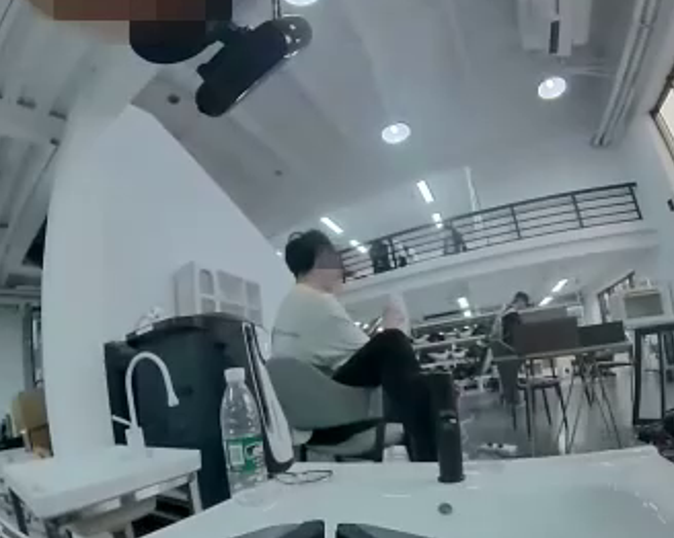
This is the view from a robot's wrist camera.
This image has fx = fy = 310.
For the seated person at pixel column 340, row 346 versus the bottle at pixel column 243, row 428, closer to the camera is the bottle.
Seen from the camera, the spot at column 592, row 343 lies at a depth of 0.76 meters.
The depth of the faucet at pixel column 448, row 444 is 0.40 meters.
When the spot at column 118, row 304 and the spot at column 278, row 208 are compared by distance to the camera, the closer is the spot at column 118, row 304.
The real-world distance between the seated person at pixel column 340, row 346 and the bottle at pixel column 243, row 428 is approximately 0.55 meters.
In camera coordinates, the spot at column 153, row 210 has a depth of 2.74 meters.
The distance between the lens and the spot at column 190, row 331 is 1.25 meters.
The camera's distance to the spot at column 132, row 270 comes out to 2.33 meters.
